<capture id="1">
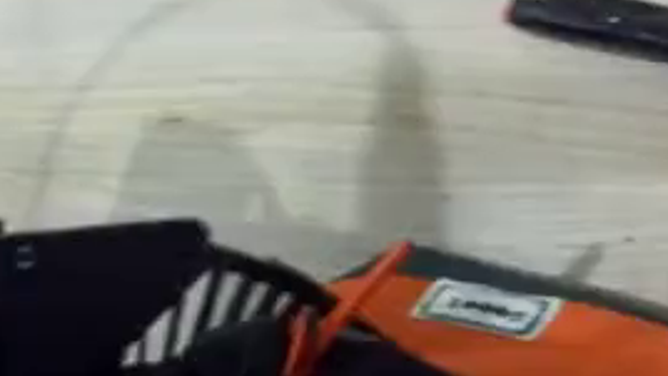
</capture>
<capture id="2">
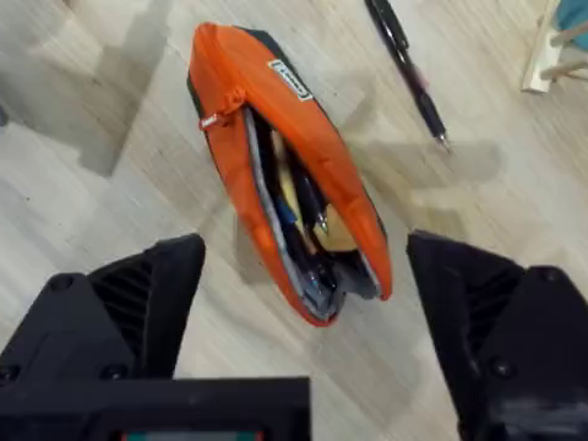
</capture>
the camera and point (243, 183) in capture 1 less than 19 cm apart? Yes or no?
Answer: no
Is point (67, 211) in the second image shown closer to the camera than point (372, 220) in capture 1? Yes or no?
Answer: no
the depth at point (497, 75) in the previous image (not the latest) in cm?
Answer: 30.9 cm
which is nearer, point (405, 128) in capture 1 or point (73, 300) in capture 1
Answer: point (73, 300) in capture 1
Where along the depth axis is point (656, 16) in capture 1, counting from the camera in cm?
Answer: 28.2 cm
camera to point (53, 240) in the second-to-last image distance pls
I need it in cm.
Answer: 19.5 cm
